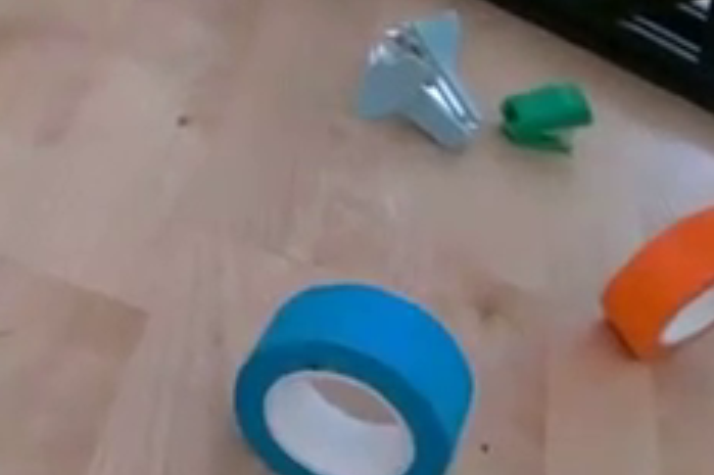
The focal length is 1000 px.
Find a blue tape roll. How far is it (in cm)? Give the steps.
Position in the image: (372, 350)
Edge pixels: (259, 347), (454, 444)
Size in pixels = √((454 − 259)² + (444 − 347)²) = 218 px
True size ≈ 5.6 cm
Distance from the camera = focal length × true size ÷ size in pixels = 1000 × 5.6 ÷ 218 = 25.7 cm
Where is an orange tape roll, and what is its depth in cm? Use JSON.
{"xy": [697, 271], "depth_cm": 34.7}
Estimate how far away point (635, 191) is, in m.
0.458
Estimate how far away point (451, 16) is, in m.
0.416
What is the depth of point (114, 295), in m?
0.302
